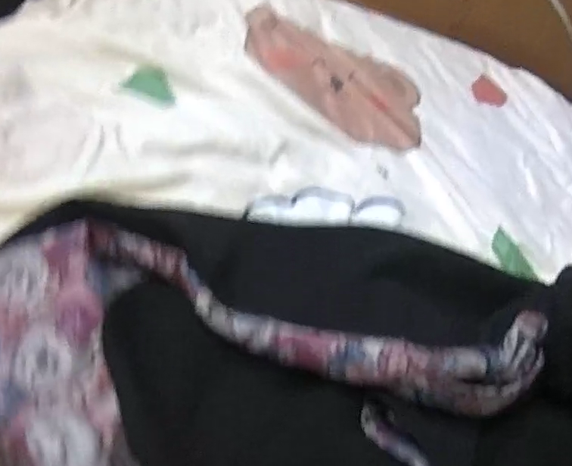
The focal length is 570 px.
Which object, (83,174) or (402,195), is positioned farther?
(402,195)

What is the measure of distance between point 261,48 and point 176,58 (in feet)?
0.32

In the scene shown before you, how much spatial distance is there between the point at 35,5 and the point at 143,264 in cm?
32.9

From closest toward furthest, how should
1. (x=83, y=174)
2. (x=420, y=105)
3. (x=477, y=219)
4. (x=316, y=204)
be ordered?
1. (x=83, y=174)
2. (x=316, y=204)
3. (x=477, y=219)
4. (x=420, y=105)

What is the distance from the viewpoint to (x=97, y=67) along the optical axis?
1.527 ft

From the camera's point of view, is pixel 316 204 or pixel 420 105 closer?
pixel 316 204

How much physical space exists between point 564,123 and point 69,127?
641 millimetres

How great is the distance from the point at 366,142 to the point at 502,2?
1.321ft

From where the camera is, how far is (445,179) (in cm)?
53.7

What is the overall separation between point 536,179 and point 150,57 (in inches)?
17.14

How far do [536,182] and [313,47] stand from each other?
0.29 meters

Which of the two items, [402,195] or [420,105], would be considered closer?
[402,195]

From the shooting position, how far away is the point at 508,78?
0.73 metres

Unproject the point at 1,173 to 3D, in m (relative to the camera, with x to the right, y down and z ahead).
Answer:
(-0.198, -0.051, 0.363)

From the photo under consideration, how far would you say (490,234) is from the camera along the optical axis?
1.680 feet

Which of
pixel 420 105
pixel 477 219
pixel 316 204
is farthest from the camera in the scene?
pixel 420 105

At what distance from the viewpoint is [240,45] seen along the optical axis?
551 millimetres

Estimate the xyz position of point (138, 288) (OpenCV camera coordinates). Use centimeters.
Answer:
(-8.7, 3.2, 32.1)

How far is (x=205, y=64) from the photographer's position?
512 millimetres

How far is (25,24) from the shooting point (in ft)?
1.53

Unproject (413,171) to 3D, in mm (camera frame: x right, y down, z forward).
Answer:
(122, -62, 525)

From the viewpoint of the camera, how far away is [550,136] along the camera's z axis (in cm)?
68.3

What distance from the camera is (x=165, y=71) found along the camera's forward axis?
1.608 ft
